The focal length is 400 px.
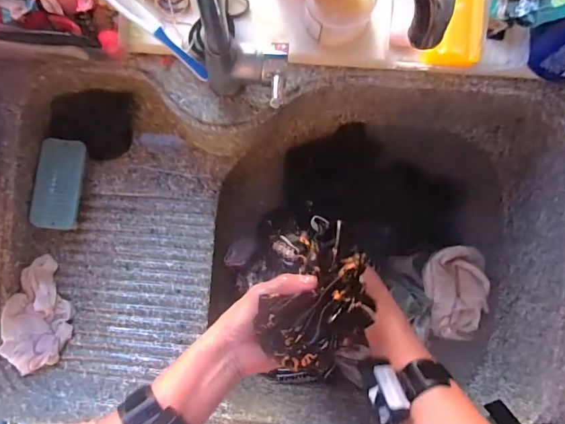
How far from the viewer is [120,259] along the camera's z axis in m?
0.59

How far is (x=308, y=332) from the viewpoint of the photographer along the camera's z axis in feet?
1.20

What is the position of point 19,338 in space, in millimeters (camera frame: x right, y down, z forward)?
(-371, 177, 515)

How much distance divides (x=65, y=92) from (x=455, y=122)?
611mm

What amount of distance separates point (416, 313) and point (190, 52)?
543mm

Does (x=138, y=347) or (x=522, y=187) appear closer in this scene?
(x=138, y=347)

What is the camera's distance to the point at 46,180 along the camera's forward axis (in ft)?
1.85

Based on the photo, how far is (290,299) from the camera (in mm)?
368

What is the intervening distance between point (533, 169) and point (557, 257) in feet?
0.47

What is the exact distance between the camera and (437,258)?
0.70 m

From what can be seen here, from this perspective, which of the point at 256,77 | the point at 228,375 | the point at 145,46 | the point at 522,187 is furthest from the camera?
the point at 522,187

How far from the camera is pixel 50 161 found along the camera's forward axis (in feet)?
1.90

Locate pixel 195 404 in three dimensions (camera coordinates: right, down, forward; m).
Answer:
(-0.082, 0.181, 0.356)

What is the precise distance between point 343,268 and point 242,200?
1.075 feet

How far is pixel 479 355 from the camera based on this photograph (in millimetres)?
696

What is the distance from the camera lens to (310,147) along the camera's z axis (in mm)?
713

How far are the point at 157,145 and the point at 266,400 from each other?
17.33 inches

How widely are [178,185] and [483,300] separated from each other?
0.54 meters

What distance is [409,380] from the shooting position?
0.45m

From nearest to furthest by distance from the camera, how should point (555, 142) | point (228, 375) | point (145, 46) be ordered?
point (228, 375), point (145, 46), point (555, 142)

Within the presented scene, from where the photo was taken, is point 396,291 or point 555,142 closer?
point 555,142

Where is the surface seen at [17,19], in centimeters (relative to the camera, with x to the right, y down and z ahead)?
(-32.2, -23.2, 48.0)

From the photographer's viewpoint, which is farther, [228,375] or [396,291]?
[396,291]
